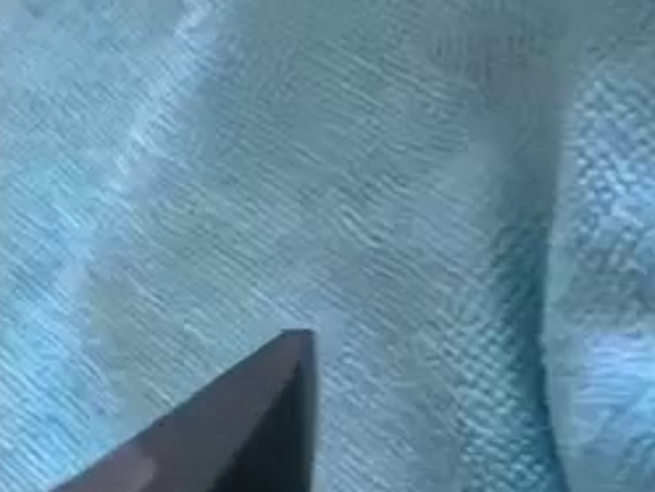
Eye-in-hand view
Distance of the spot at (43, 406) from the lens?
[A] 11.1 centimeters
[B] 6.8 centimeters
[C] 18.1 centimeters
C
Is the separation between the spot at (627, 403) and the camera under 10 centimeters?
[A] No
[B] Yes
B
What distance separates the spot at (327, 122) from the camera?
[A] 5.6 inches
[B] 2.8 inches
A
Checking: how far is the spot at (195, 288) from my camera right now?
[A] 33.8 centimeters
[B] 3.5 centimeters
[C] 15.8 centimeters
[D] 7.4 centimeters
C
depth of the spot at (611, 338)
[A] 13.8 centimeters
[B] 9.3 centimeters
B
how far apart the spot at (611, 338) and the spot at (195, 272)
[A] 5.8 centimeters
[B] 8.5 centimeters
B
